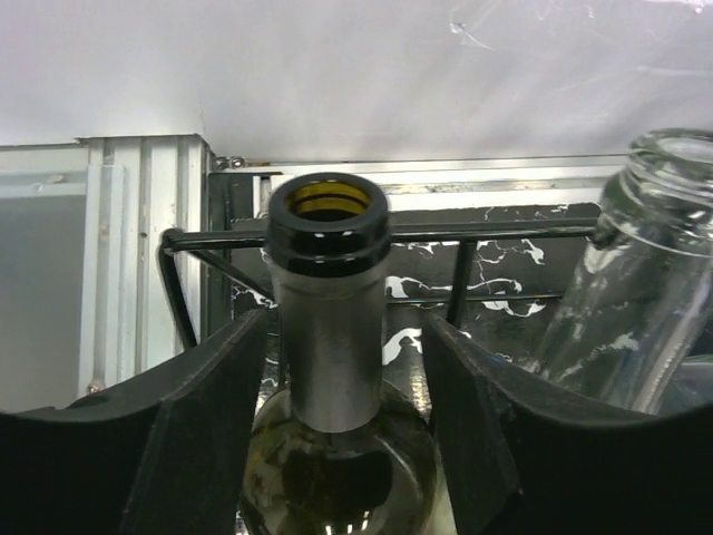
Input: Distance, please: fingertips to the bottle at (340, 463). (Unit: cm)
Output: Around 4.4 cm.
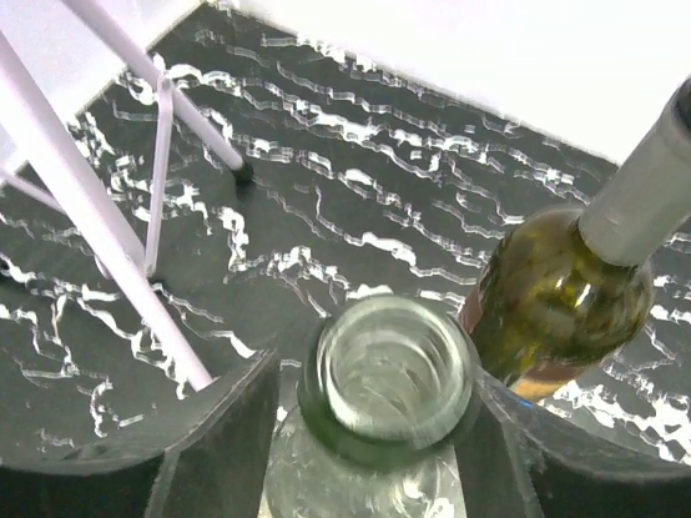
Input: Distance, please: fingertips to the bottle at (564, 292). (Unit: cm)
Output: Around 9.7 cm.
